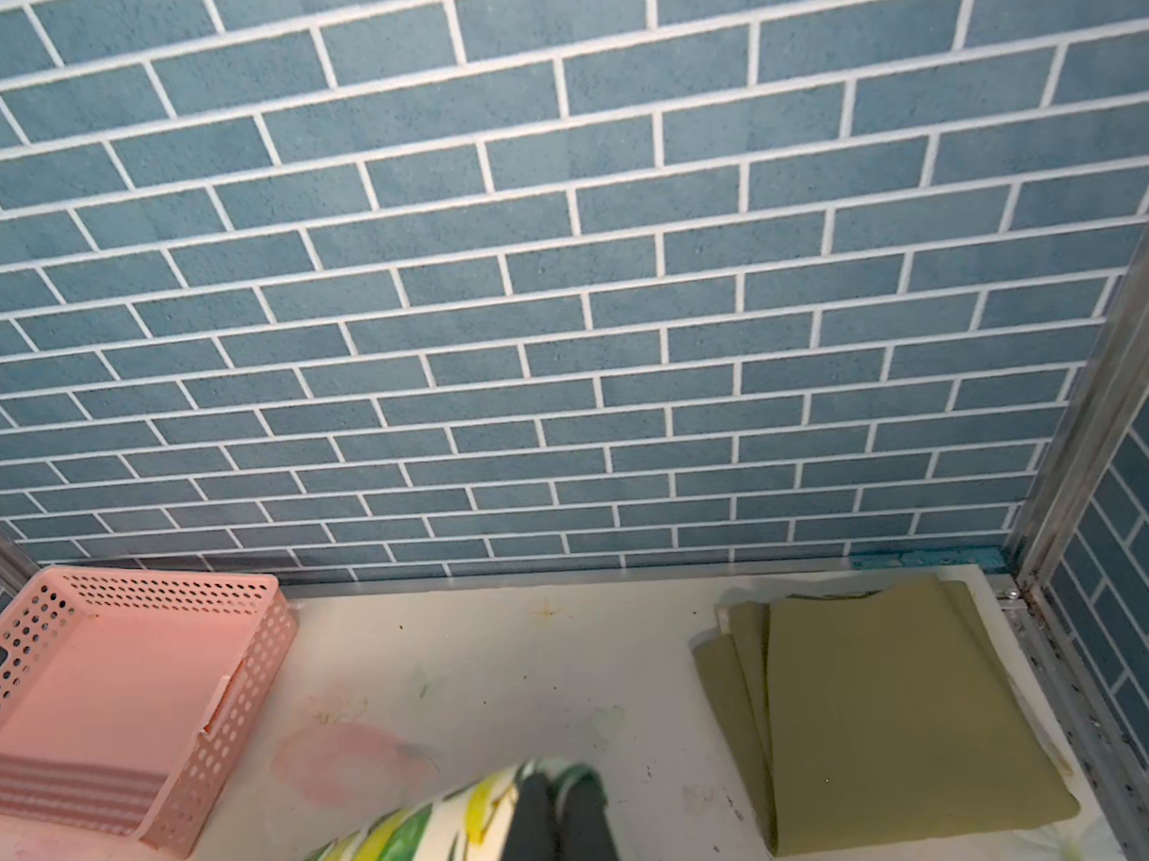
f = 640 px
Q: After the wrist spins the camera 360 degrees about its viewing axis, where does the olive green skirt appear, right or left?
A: Right.
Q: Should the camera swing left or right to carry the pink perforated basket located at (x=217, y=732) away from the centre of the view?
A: Right.
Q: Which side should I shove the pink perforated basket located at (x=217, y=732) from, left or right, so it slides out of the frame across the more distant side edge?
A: Left.
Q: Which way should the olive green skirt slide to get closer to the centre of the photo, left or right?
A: Left.
